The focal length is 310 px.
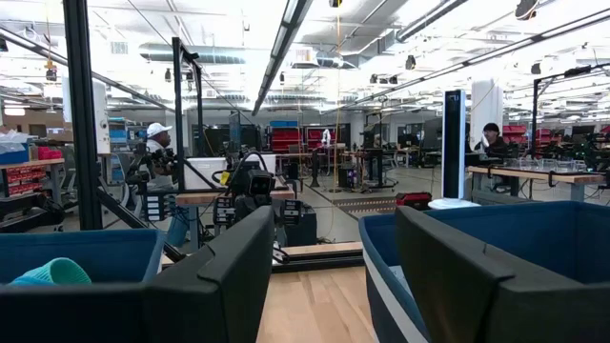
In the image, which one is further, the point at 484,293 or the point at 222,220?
the point at 222,220

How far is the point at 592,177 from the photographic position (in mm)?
2681

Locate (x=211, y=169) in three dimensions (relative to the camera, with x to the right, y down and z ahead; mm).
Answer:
(-707, -22, 2362)

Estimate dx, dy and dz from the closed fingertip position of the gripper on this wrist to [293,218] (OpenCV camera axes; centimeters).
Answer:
(-3.4, 8.4, 57.2)

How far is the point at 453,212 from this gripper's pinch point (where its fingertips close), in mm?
257

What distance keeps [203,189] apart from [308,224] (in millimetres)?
974

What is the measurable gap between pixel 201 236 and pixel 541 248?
209.8cm

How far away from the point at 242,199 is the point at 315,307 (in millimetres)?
261

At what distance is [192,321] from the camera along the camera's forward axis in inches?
1.90

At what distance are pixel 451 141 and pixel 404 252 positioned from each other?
2.701 meters

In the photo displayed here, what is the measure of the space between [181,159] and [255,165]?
1.652 m

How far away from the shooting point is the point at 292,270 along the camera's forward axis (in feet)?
2.649

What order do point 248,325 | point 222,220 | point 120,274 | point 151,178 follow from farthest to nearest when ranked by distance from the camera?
point 151,178, point 222,220, point 120,274, point 248,325

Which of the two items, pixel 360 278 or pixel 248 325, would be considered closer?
pixel 248 325

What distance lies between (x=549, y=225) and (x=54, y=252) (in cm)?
48.5

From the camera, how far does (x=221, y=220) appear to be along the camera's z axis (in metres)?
0.620

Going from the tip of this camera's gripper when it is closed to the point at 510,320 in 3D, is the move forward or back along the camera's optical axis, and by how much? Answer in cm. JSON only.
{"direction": "back", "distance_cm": 5.4}

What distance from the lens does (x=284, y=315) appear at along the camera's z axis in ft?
1.938

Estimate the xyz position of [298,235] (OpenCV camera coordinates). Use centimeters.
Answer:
(-4.6, 56.2, 273.7)

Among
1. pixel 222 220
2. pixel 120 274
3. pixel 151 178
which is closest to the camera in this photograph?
pixel 120 274

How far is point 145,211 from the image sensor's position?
214.4 centimetres

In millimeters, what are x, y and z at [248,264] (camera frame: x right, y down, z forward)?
(-14, 23, 76)

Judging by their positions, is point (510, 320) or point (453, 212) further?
point (453, 212)

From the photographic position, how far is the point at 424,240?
0.084 m

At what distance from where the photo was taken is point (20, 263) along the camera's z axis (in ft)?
0.828

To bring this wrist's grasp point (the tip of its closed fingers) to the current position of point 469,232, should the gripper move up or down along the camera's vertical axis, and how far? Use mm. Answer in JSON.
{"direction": "down", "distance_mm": 44}

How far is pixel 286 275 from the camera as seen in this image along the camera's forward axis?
0.760 metres
